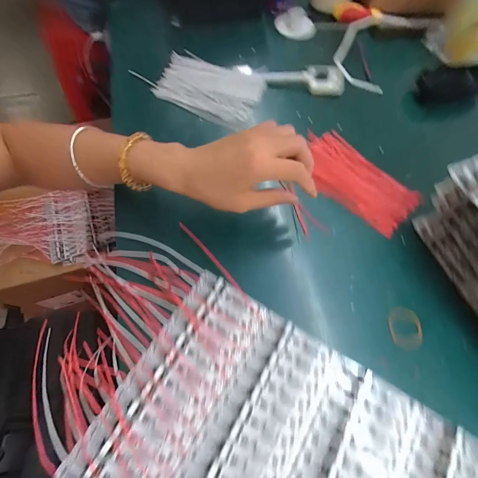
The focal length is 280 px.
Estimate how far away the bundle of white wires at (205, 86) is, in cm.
42.3
